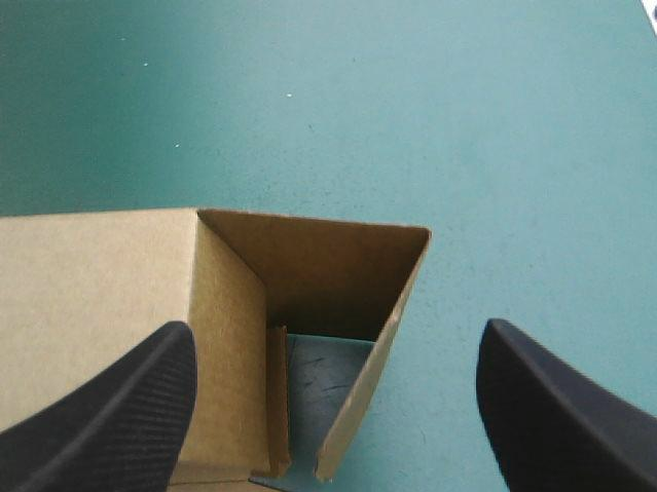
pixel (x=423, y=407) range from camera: 37.5 cm.
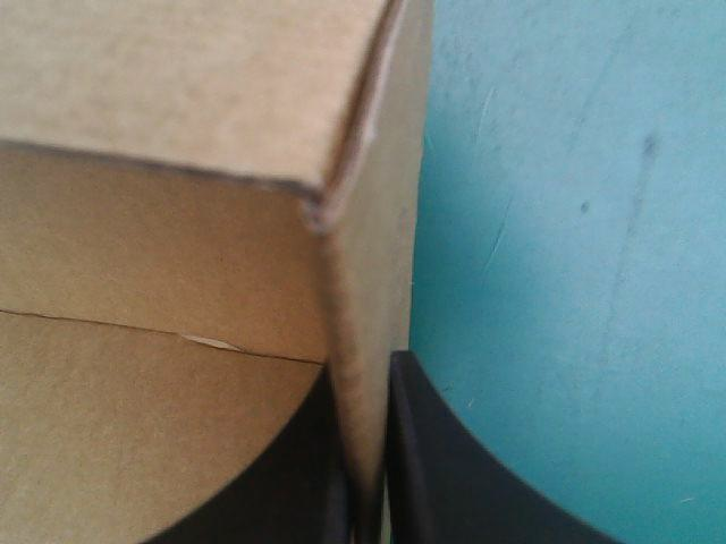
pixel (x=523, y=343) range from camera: 26.2 cm.
